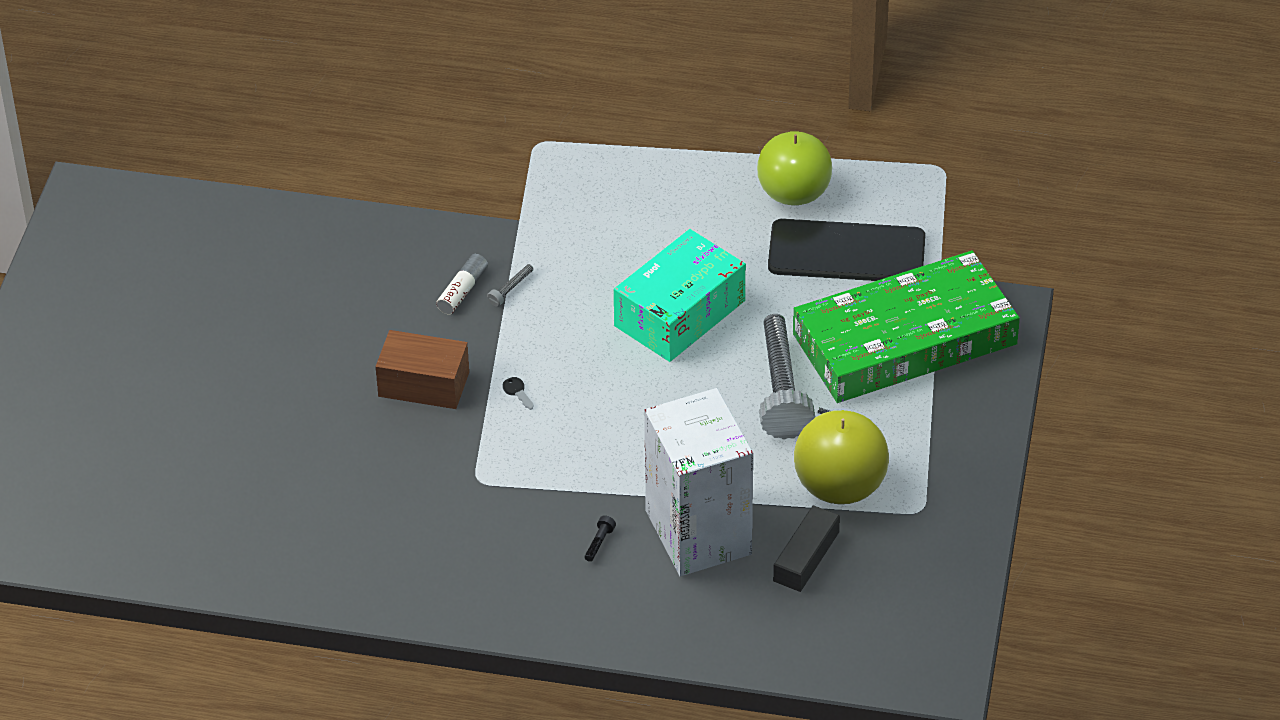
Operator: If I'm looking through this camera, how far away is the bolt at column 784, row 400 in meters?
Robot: 3.1 m
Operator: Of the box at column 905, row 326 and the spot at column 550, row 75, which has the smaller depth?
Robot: the box at column 905, row 326
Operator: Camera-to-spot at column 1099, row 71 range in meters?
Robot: 4.9 m
